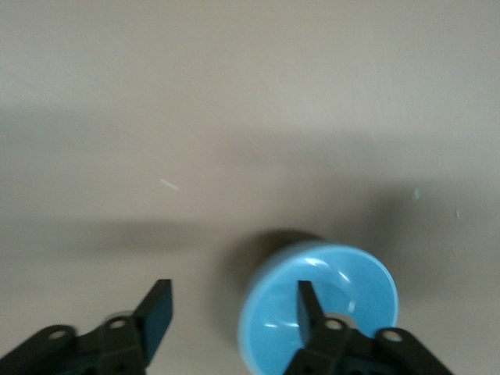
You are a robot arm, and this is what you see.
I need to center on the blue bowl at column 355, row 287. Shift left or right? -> right
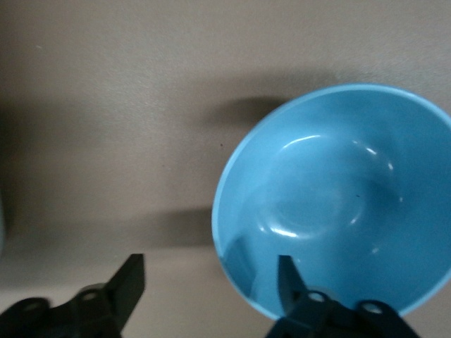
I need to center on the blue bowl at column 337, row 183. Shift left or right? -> right
